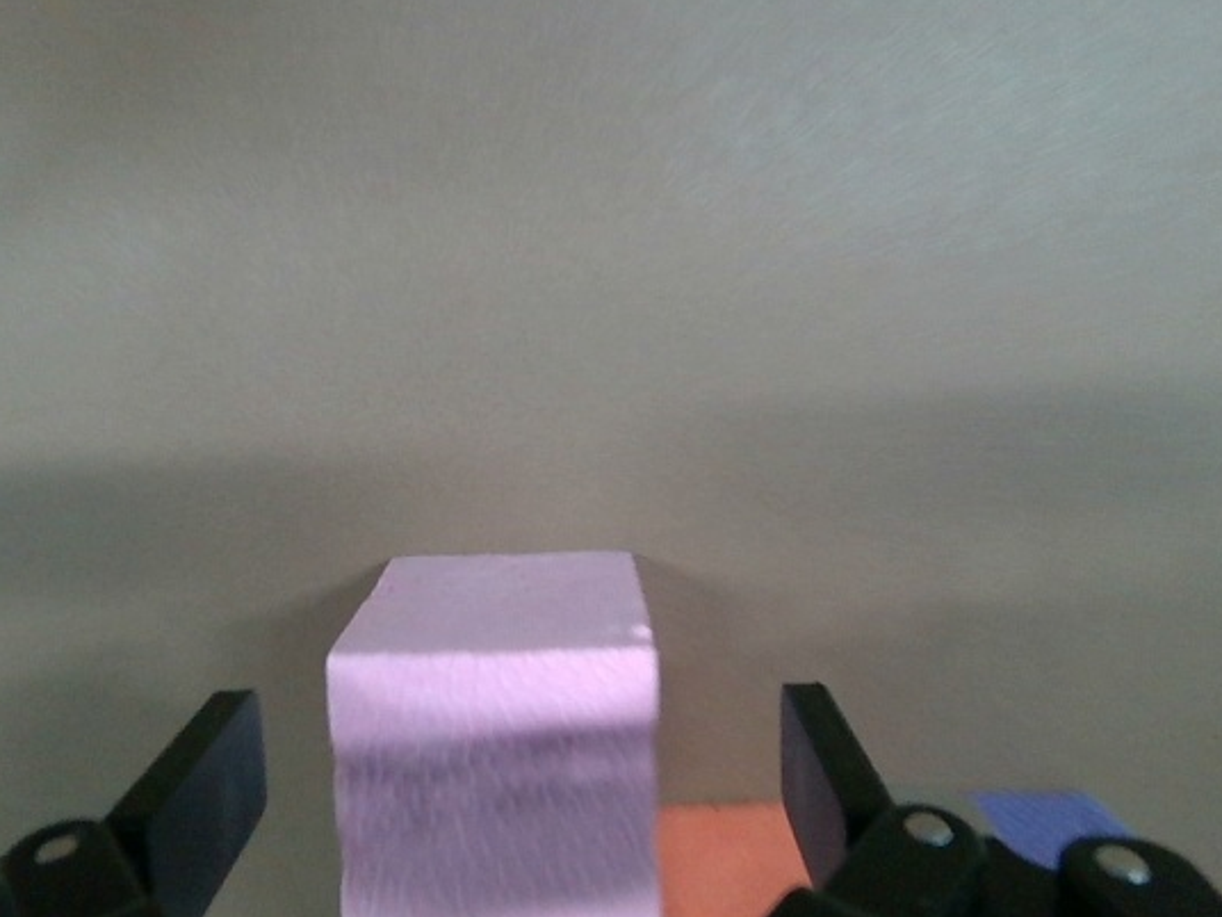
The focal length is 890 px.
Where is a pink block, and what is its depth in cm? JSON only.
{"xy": [493, 680], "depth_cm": 16.1}
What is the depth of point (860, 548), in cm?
22.7
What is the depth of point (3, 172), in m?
0.21
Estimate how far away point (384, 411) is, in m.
0.22
